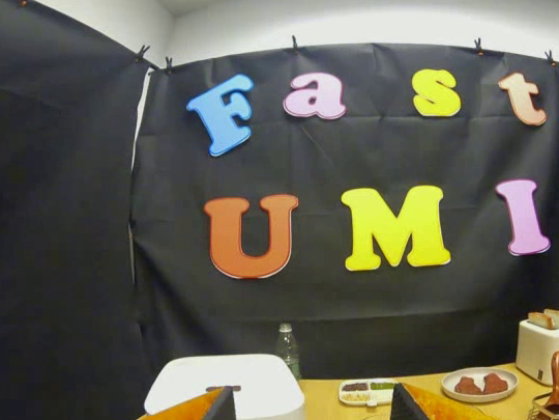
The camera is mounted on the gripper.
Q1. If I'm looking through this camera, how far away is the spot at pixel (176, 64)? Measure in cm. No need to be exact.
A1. 135

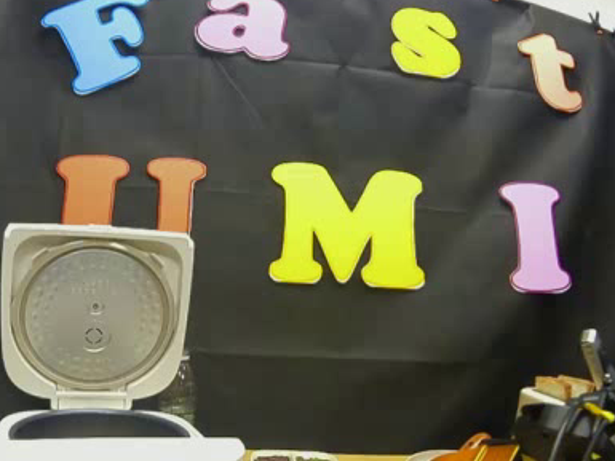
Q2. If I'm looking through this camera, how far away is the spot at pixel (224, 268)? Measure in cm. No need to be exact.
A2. 103

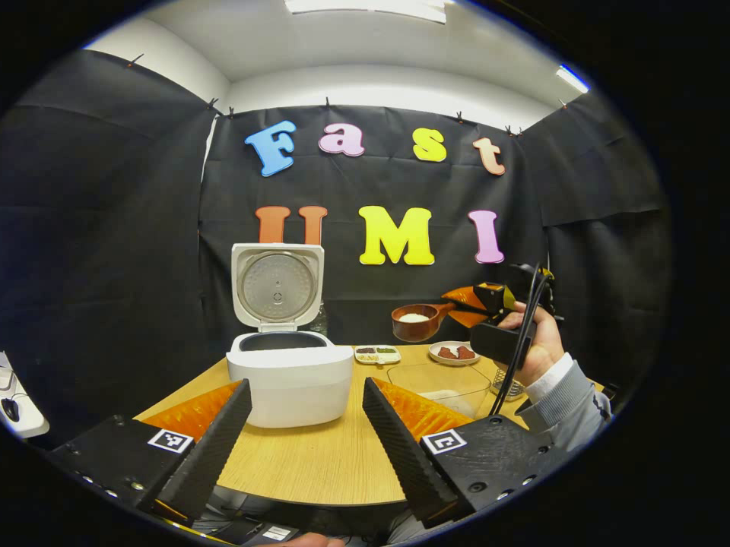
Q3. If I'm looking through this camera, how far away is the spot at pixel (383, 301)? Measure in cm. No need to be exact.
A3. 105

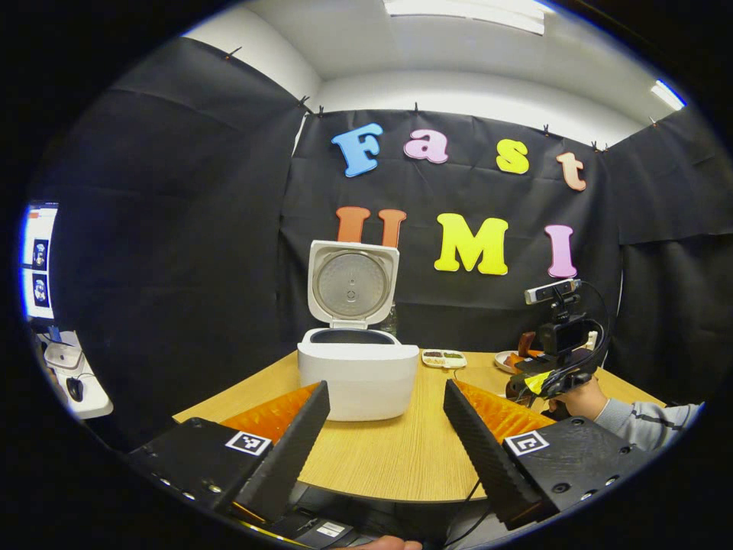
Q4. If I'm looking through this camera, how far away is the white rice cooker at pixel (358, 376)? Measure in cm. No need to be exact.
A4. 38

